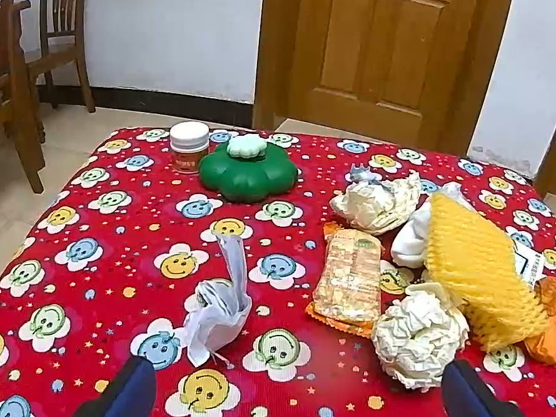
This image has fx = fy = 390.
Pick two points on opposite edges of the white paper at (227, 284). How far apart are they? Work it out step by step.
Real size ~ 7.7 cm
Edges: (200, 365), (242, 240)
Size in the image = sqrt((242 - 200)**2 + (365 - 240)**2) = 132 px
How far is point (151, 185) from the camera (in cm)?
35.2
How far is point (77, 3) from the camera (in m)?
1.374
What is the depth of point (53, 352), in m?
0.204
